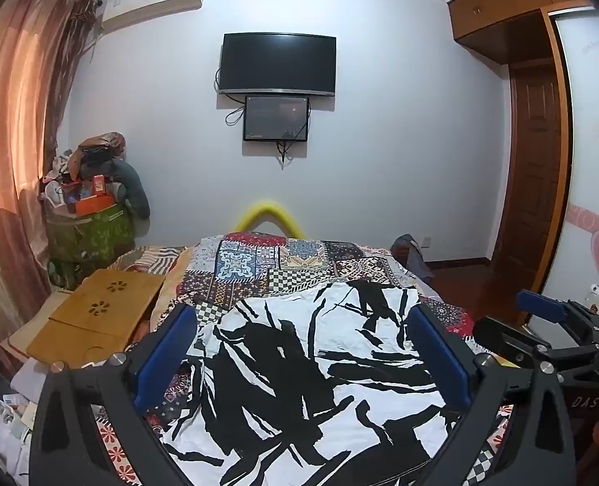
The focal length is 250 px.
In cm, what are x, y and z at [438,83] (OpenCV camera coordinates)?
(108.6, -124.1, 146.2)

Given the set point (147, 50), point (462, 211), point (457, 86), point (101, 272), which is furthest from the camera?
point (462, 211)

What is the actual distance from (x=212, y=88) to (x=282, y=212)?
980 mm

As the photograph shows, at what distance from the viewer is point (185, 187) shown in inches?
61.68

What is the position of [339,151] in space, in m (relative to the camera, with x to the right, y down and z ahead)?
(0.268, -0.610, 1.602)

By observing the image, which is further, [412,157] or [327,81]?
[412,157]

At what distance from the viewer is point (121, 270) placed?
810 mm

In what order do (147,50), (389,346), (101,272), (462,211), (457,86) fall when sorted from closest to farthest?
1. (389,346)
2. (101,272)
3. (147,50)
4. (457,86)
5. (462,211)

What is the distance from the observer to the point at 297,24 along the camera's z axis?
4.062 ft

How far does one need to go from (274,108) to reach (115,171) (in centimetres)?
109.6

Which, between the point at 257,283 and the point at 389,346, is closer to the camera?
the point at 389,346

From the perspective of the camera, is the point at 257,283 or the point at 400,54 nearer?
the point at 257,283

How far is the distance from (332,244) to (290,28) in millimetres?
1477

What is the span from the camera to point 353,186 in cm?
169.7

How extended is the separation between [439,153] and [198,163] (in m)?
1.78

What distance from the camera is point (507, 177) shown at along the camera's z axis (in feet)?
5.70

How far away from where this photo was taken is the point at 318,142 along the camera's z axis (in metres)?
1.57

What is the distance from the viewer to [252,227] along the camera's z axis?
1705 mm

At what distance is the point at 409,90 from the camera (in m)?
1.48

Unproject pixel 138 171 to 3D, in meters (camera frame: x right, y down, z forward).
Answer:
(-1.145, -0.498, 1.473)

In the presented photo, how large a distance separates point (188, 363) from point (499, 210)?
2668 millimetres

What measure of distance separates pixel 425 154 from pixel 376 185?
0.48 metres

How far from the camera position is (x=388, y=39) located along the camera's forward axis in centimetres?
131.4
